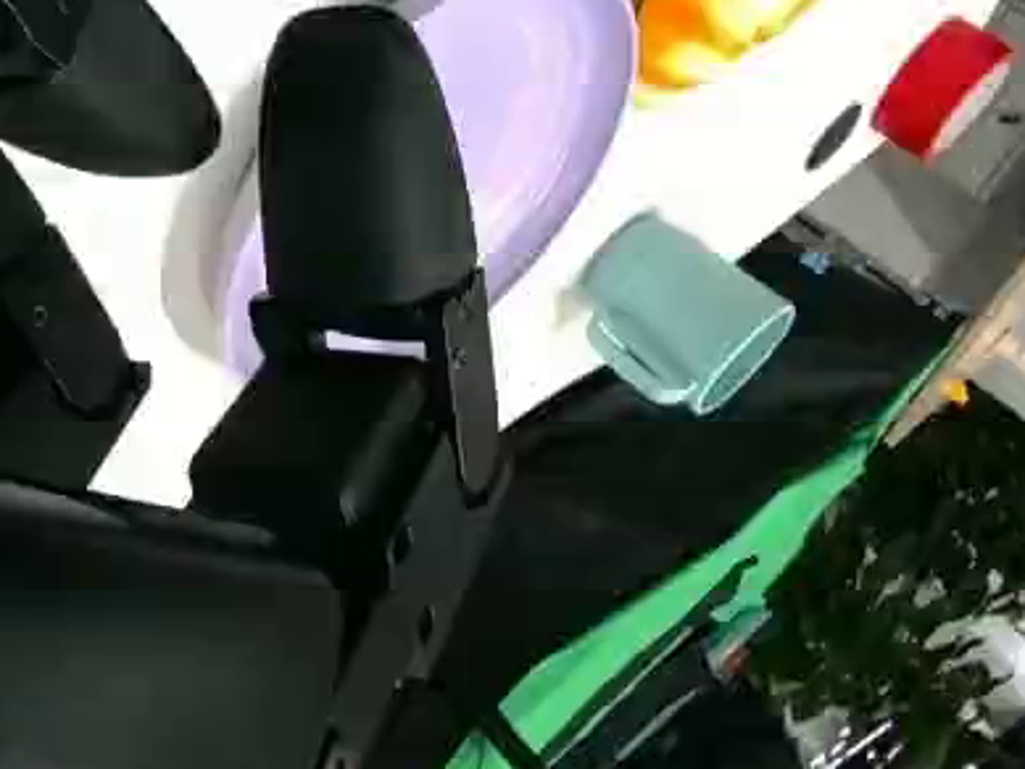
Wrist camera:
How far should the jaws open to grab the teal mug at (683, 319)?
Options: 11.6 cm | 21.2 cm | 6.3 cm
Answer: 11.6 cm
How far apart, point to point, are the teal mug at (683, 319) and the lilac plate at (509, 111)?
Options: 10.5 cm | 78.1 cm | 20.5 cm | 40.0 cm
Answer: 20.5 cm
